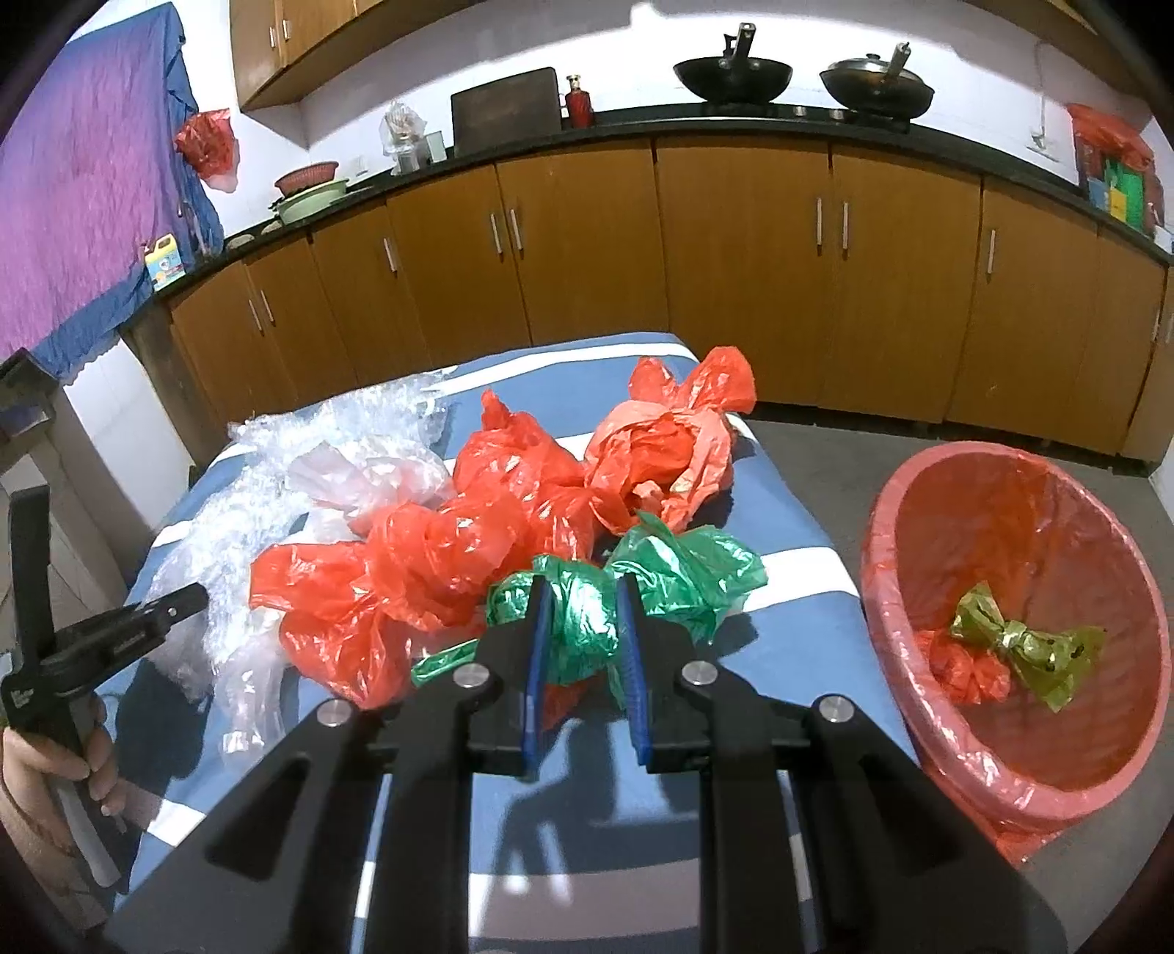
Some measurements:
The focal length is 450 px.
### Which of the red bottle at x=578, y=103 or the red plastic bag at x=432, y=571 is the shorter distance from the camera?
red plastic bag

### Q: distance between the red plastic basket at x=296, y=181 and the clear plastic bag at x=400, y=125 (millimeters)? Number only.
564

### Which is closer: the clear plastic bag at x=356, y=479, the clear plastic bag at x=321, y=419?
clear plastic bag at x=356, y=479

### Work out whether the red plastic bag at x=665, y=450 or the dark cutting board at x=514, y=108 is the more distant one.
dark cutting board

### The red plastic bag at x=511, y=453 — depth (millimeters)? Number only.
208

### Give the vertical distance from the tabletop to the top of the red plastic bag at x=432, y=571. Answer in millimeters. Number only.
75

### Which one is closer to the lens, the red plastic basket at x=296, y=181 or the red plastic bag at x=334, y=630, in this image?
red plastic bag

